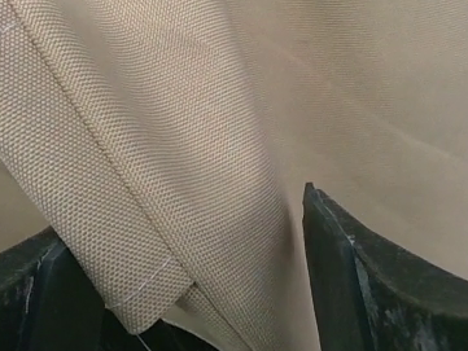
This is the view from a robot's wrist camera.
The tan fabric located at (210, 16) is located 5.4cm from the end effector's fingertips.
